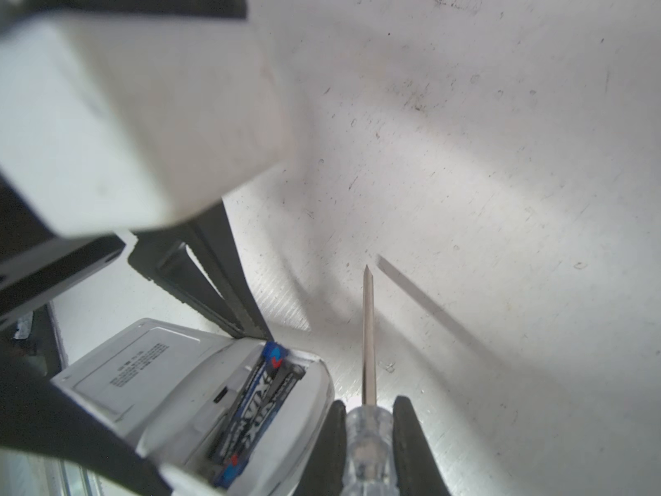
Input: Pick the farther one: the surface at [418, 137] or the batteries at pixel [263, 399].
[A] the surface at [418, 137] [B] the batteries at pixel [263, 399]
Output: A
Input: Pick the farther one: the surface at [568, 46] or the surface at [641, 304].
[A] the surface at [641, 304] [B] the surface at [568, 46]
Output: B
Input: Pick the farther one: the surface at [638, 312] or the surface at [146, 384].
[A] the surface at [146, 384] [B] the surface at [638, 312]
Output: A
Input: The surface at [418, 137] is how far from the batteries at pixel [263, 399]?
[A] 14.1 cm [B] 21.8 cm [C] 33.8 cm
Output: A
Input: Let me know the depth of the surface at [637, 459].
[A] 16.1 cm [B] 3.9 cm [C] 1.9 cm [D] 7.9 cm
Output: D
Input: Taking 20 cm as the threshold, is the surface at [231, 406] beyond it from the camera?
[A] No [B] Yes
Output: A
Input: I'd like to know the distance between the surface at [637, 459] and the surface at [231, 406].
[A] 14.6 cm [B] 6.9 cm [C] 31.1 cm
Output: A
